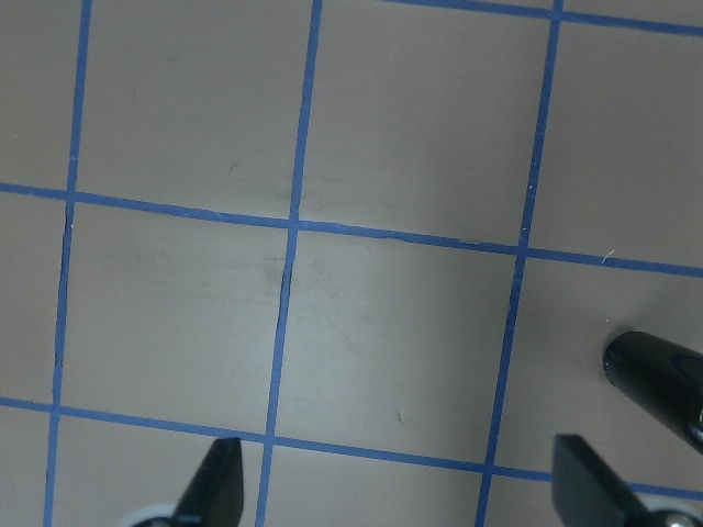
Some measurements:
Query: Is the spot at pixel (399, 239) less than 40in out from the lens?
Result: Yes
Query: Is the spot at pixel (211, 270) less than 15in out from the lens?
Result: No
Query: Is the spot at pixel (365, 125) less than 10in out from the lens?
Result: No
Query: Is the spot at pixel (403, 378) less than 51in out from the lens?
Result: Yes
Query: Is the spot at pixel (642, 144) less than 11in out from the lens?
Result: No
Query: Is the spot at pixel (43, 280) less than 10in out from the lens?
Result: No
